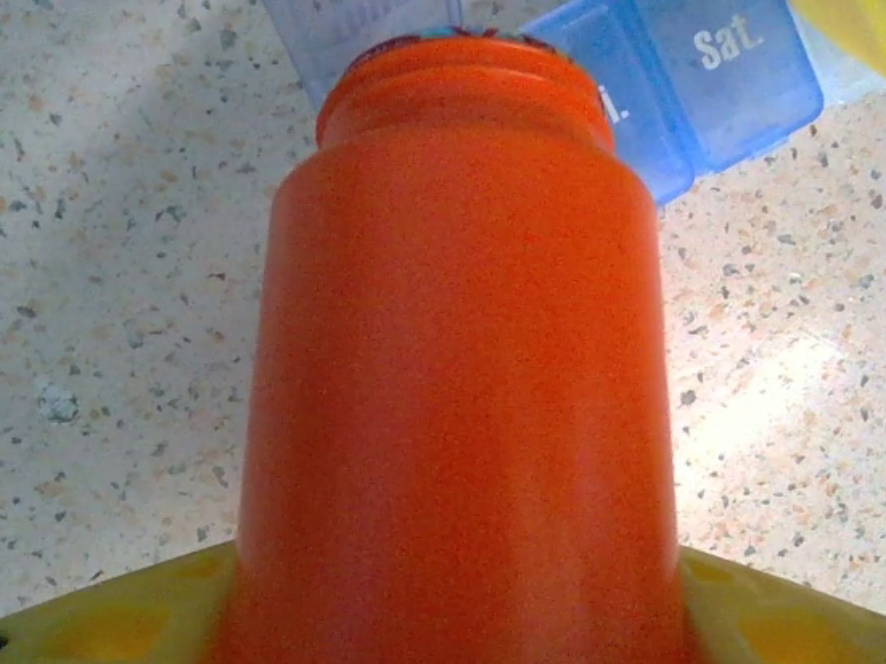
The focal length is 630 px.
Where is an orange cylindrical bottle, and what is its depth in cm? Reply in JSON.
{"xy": [457, 541], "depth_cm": 5.5}
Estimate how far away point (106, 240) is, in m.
0.13
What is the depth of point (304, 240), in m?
0.07
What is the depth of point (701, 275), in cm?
14.0
